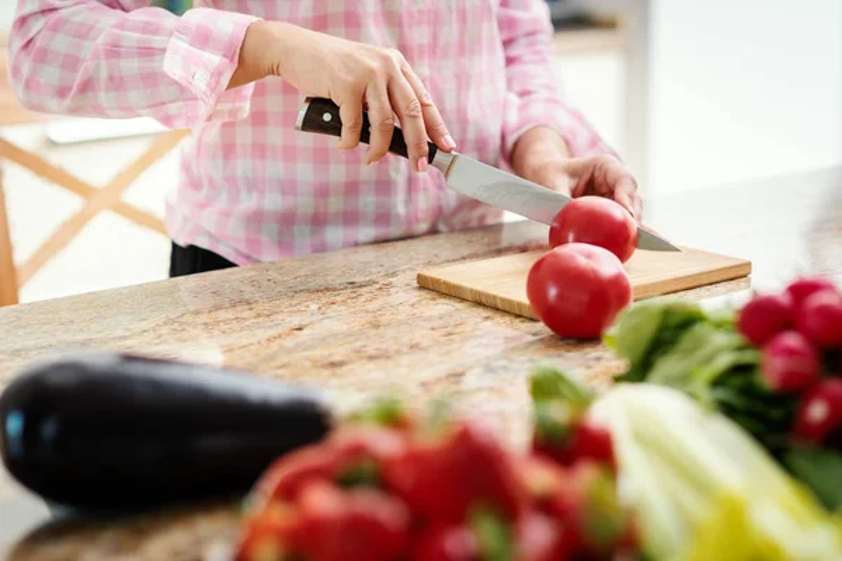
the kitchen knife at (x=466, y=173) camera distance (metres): 1.3
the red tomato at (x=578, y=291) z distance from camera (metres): 1.1
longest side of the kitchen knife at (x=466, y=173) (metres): 0.3
